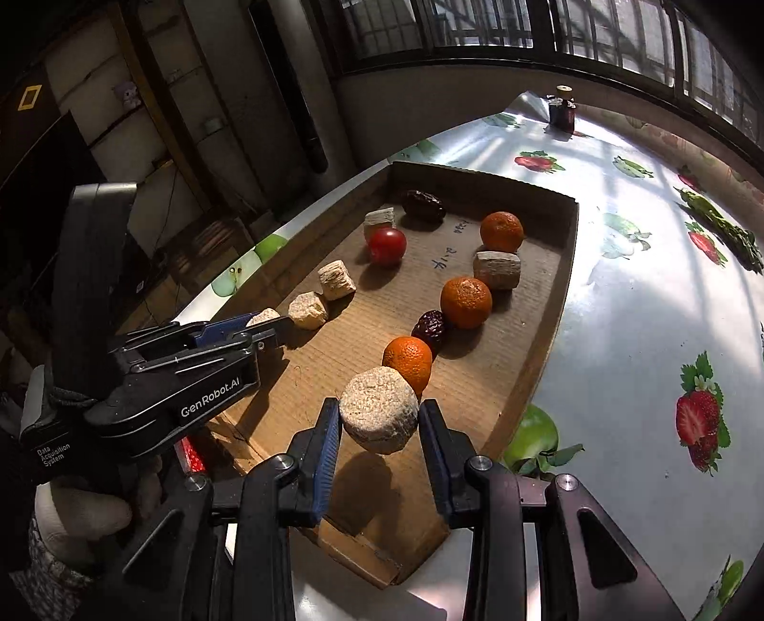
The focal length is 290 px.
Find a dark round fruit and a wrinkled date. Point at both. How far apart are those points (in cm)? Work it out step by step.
Dark round fruit: pixel (430, 328), depth ≈ 17.2 cm
Wrinkled date: pixel (420, 206), depth ≈ 25.1 cm
Offset in the image plane ≈ 11.3 cm
Depth offset = 25.1 - 17.2 = 7.9 cm
Straight-line distance = √(offset in the image plane² + depth offset²) = √(11.3² + 7.9²) = 13.8 cm
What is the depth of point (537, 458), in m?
0.130
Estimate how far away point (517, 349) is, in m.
0.169
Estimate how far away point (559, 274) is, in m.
0.181
